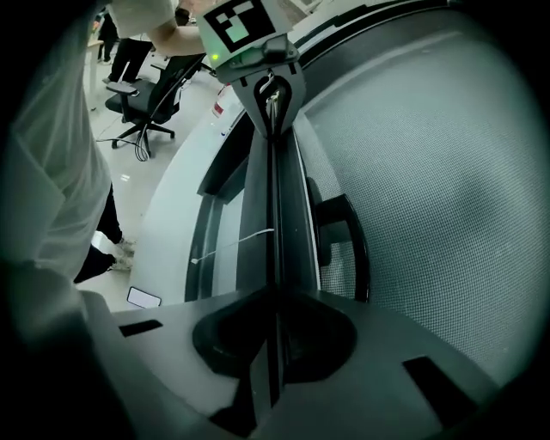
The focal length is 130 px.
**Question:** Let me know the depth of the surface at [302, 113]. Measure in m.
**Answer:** The camera is 0.316 meters from the surface at [302, 113].

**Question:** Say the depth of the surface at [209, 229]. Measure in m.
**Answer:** The surface at [209, 229] sits about 0.708 meters away.

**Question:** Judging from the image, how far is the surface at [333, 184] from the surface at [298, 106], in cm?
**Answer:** ~12.8 centimeters

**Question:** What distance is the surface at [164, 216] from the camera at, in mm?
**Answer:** The camera is 585 millimeters from the surface at [164, 216].

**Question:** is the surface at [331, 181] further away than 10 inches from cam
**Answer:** Nope.

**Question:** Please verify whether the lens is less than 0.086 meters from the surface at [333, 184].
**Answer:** Nope.

